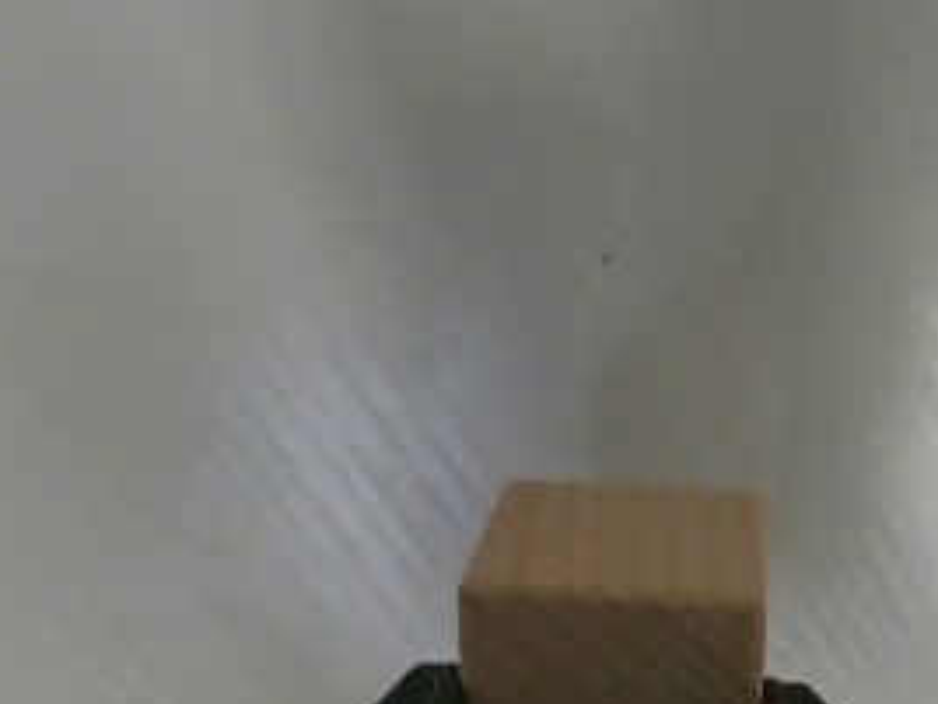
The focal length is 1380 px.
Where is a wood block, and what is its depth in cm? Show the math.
Position in the image: (614, 597)
Endpoints: (464, 658), (761, 674)
Apparent span = √((761 - 464)² + (674 - 658)²) = 297 px
Physical span ≈ 3.0 cm
Depth = focal length · physical span / apparent span = 1380 · 3.0 / 297 = 13.9 cm
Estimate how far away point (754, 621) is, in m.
0.135
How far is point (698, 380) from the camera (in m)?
0.171
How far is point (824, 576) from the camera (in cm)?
17.9
